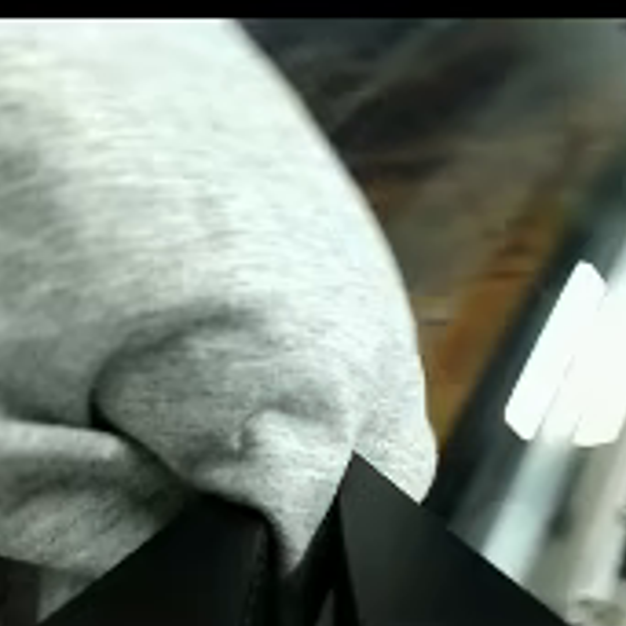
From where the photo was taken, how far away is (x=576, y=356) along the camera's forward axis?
76.7cm

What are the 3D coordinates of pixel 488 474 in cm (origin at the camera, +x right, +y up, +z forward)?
(13.4, -12.3, 67.1)

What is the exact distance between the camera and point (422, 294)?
2.199 feet

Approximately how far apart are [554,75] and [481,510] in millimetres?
443

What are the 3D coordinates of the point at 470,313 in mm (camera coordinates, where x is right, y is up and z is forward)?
(125, 0, 702)

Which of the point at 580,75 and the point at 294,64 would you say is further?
the point at 580,75

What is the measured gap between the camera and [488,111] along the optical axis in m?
0.776

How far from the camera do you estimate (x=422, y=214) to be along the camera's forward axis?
2.260 ft

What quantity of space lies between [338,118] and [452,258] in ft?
0.473

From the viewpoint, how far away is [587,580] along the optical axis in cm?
67.5

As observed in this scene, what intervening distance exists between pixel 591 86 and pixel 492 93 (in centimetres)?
16.7

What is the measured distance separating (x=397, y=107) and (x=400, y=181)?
0.203ft

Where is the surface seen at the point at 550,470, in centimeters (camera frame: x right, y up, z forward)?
(19.0, -12.6, 70.2)

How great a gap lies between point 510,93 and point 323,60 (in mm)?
232

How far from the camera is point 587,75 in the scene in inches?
35.24

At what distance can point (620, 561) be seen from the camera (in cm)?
73.1

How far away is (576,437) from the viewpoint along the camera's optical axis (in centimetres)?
73.2

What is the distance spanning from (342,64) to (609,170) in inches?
13.94

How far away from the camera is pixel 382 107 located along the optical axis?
0.684m
